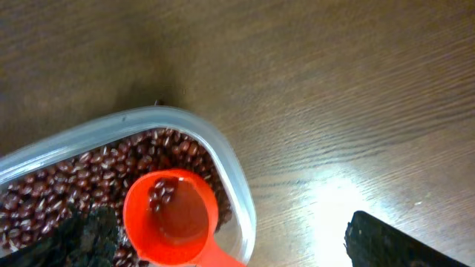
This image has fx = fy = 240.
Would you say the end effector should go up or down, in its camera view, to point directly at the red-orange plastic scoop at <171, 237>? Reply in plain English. Camera frame says down.
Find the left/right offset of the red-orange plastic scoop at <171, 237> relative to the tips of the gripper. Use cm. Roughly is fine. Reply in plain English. 4 centimetres left.
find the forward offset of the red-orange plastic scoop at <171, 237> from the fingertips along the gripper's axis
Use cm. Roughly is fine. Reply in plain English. About 5 centimetres along the axis.
